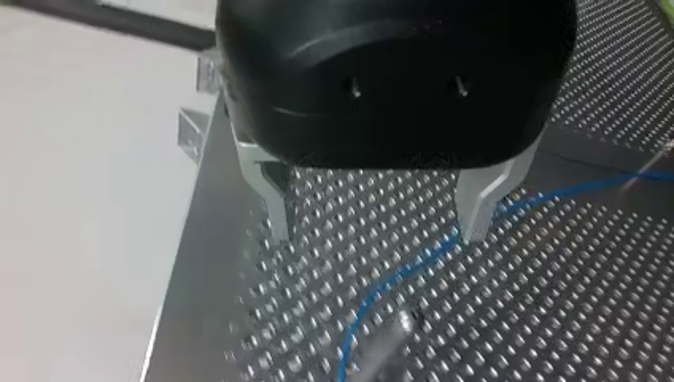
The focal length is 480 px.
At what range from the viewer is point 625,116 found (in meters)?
0.672

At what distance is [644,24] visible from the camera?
914 mm

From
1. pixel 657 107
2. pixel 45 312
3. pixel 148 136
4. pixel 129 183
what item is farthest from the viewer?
pixel 657 107

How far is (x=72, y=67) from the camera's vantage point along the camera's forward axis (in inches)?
19.23

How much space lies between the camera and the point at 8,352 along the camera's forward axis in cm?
30.0

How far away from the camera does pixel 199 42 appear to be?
56.8cm

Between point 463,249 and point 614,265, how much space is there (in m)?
0.165

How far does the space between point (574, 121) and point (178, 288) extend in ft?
1.743

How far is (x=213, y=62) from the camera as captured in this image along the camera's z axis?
529mm

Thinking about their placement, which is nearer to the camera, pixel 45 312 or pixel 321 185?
pixel 45 312

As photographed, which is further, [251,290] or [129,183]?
[129,183]

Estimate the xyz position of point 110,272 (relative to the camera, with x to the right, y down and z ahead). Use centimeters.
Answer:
(-16.9, 4.9, 35.4)

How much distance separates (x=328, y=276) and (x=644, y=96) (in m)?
0.623

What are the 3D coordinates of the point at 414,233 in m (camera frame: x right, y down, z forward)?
(0.064, 0.024, 0.431)

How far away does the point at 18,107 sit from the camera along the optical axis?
0.434 meters

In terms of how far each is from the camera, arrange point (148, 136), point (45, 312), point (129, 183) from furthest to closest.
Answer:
point (148, 136)
point (129, 183)
point (45, 312)

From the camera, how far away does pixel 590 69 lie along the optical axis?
734mm

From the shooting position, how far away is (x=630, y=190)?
56.5cm

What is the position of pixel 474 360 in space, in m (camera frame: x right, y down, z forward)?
(0.100, 0.117, 0.367)

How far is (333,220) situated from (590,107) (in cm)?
45.0

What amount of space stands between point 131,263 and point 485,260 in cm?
29.6

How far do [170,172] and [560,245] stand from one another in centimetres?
37.5

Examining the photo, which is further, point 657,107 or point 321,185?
point 657,107
